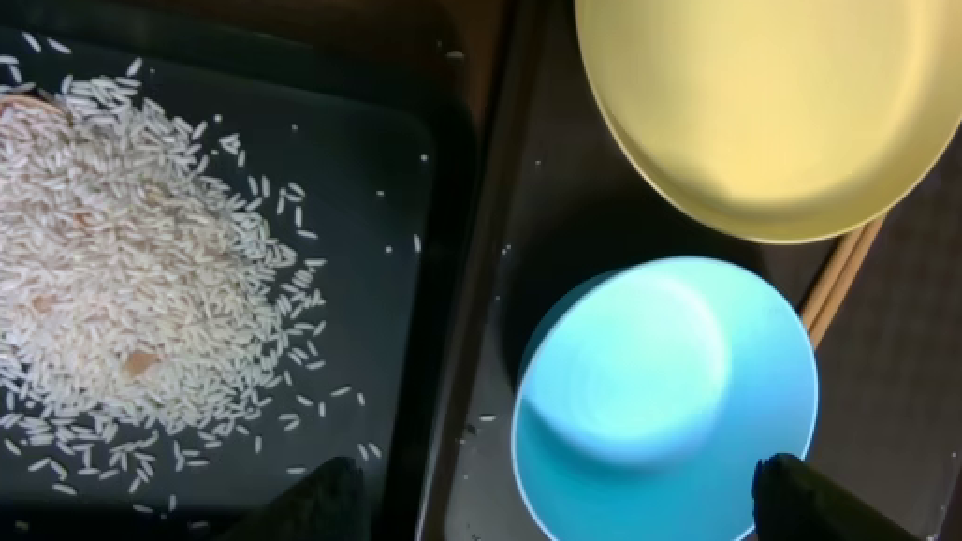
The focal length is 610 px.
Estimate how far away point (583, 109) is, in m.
0.235
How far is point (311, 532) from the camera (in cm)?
7.5
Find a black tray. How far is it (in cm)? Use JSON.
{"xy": [384, 133], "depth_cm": 21.7}
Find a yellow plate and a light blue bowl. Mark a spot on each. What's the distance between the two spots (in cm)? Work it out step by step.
Yellow plate: pixel (783, 47), depth ≈ 25.2 cm
Light blue bowl: pixel (670, 390), depth ≈ 26.3 cm
Offset in the image plane ≈ 15.1 cm
Depth offset = 26.3 − 25.2 = 1.1 cm
Total distance = √(offset in the image plane² + depth offset²) = √(15.1² + 1.1²) = 15.1 cm
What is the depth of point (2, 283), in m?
0.191
